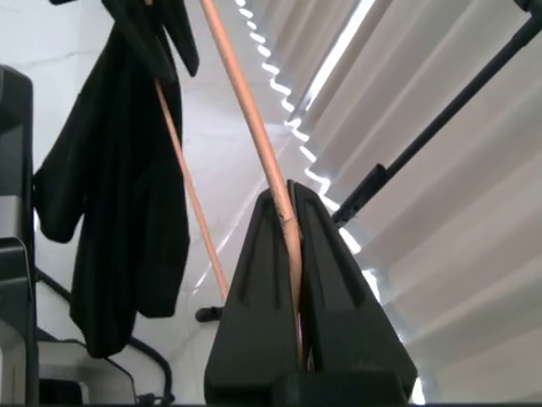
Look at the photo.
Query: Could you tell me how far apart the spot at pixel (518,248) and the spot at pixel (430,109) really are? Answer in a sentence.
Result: The spot at pixel (518,248) and the spot at pixel (430,109) sit about 544 millimeters from each other.
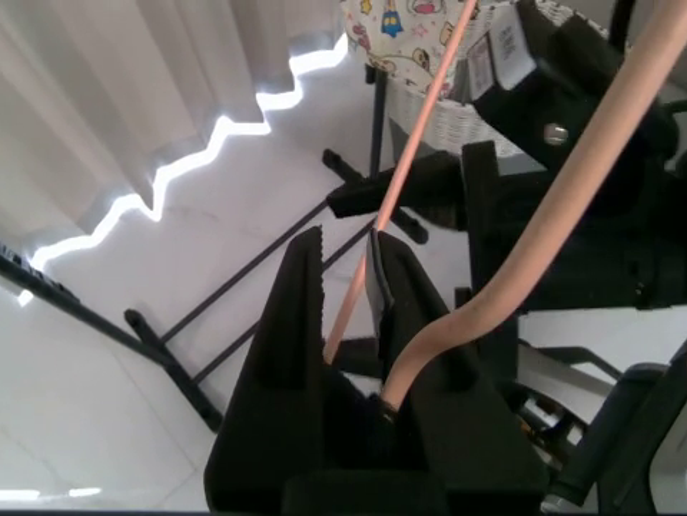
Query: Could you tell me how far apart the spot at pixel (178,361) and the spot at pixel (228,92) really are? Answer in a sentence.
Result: The spot at pixel (178,361) and the spot at pixel (228,92) sit about 793 millimeters from each other.
